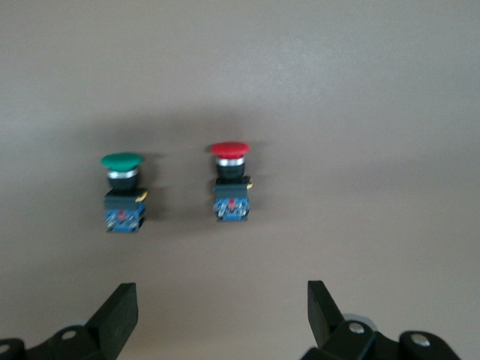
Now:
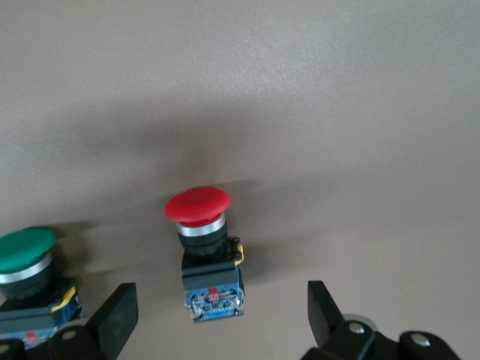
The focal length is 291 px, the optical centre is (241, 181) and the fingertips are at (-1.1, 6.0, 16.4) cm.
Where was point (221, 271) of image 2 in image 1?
[238, 189]
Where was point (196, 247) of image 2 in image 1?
[225, 172]
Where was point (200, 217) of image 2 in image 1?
[230, 153]
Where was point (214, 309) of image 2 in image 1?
[230, 214]
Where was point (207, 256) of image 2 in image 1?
[231, 179]
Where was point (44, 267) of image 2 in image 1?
[134, 175]
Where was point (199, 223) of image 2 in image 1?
[229, 157]
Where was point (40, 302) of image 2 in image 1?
[131, 194]
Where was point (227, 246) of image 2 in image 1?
[243, 179]
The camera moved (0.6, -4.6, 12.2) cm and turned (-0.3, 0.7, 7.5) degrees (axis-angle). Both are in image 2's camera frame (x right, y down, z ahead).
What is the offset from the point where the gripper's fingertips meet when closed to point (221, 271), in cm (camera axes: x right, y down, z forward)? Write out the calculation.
Match in image 1: (238, 189)
Lens distortion: small
Corrected for the turn = (238, 189) rotated by (0.3, -0.7, -7.5) degrees = (235, 188)
Shift in y = 188 - 271 = -83 px
Pixels from centre = 188 - 181 = 7 px
Depth = (focal length · move down - pixels from centre · move ahead) / shift = (291 · (-4.6) - 7 · 12.2) / (-83) = (-1338.6 - 85.4) / (-83) = -1424 / (-83) = 17.2 cm
Right of the camera = (x - centre x) · depth / focal length = (221 - 241) · 17.2 / 291 = -1.2 cm
Down from the camera = (y - centre y) · depth / focal length = (271 - 181) · 17.2 / 291 = 5.3 cm
From the fingertips = (right, down, depth) - fingertips = (-1.2, 5.3, 17.2) - (-1.1, 6.0, 16.4) = (-0.1, -0.7, 0.8) cm
Between the fingers? maybe
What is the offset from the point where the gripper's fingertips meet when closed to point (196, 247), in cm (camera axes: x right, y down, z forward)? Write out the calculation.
Match in image 1: (225, 172)
Lens distortion: small
Corrected for the turn = (225, 172) rotated by (0.3, -0.7, -7.5) degrees = (220, 173)
Shift in y = 173 - 247 = -74 px
Pixels from centre = 173 - 181 = -8 px
Depth = (focal length · move down - pixels from centre · move ahead) / shift = (291 · (-4.6) - (-8) · 12.2) / (-74) = (-1338.6 - (-97.6)) / (-74) = -1241 / (-74) = 16.8 cm
Right of the camera = (x - centre x) · depth / focal length = (196 - 241) · 16.8 / 291 = -2.6 cm
Down from the camera = (y - centre y) · depth / focal length = (247 - 181) · 16.8 / 291 = 3.8 cm
From the fingertips = (right, down, depth) - fingertips = (-2.6, 3.8, 16.8) - (-1.1, 6.0, 16.4) = (-1.5, -2.2, 0.4) cm
Between the fingers? no
